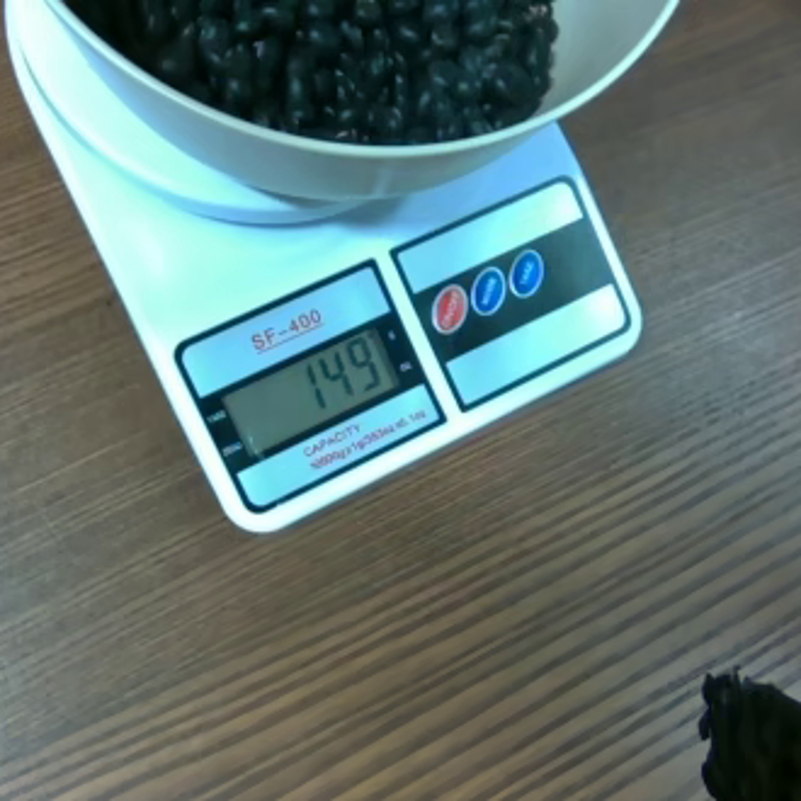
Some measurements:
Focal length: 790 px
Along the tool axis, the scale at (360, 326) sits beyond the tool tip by 6.4 inches.
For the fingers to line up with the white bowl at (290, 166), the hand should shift 0.6 inches to the left.
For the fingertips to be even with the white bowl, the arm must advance 4.4 inches.
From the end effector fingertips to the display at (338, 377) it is 6.1 inches.
